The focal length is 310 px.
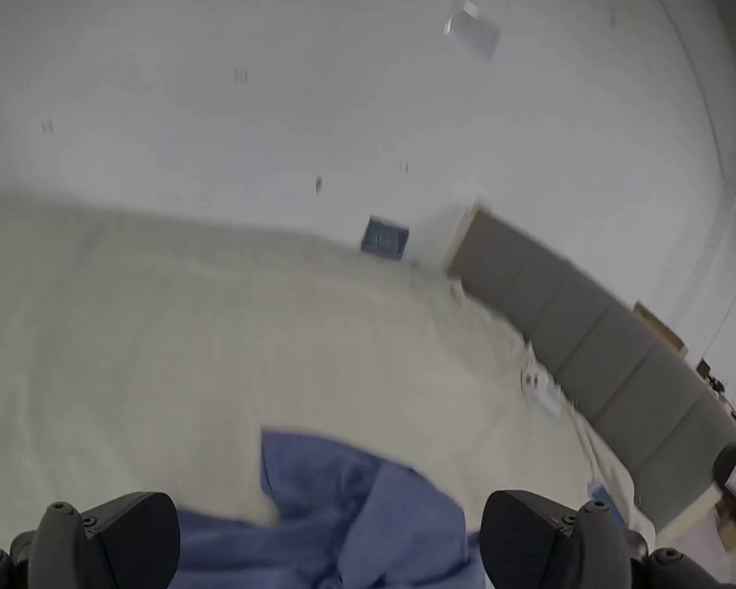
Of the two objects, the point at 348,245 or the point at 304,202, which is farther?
the point at 348,245

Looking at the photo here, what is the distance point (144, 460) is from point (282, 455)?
6.08 inches

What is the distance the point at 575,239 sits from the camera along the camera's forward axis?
154.9 cm

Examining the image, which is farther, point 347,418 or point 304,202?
point 304,202

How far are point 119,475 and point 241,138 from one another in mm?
945

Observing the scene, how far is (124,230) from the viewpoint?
24.01 inches

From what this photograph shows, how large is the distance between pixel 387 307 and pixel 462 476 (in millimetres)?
428

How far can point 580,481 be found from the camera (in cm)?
45.2

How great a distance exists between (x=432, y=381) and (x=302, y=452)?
0.984 ft

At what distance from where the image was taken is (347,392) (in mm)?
441

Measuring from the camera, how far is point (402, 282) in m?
0.942

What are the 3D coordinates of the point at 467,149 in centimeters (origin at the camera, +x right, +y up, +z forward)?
(39.5, 57.3, 111.6)

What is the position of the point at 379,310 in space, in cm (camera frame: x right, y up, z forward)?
(2.6, -3.7, 70.4)

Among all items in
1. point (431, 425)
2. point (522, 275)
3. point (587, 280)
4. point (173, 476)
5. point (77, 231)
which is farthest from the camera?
point (522, 275)

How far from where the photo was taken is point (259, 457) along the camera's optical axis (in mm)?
294

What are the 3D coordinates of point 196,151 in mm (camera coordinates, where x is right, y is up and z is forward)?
(-510, 468, 813)

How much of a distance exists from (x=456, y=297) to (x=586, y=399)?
19.71 inches

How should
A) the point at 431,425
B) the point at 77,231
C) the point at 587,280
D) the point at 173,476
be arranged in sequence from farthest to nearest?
the point at 587,280
the point at 77,231
the point at 431,425
the point at 173,476

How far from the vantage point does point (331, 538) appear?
0.233 m

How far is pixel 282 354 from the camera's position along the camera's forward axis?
0.456m

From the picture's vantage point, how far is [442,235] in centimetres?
127.8

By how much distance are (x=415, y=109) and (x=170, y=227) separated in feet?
2.861
